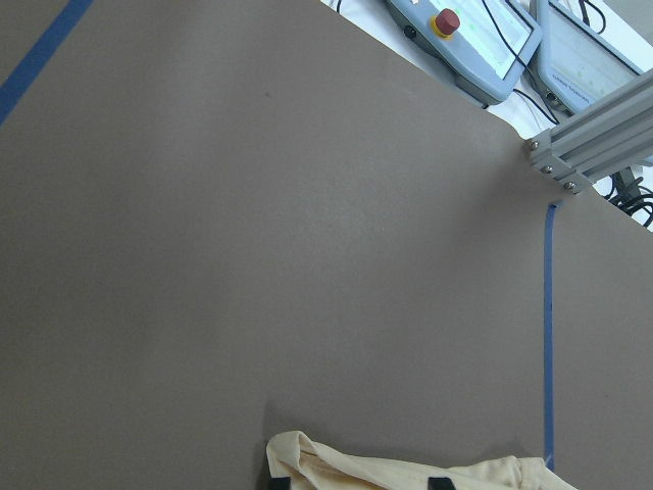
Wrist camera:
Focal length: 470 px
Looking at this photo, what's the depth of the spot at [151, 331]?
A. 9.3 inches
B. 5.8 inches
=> A. 9.3 inches
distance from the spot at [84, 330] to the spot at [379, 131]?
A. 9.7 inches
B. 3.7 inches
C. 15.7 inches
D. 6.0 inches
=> A. 9.7 inches
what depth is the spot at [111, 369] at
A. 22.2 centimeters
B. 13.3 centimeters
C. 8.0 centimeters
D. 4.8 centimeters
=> A. 22.2 centimeters
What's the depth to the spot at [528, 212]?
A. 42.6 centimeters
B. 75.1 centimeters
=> A. 42.6 centimeters
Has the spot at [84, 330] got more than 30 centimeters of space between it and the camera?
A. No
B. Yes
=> A. No
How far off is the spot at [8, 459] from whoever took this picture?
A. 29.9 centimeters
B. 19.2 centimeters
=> B. 19.2 centimeters
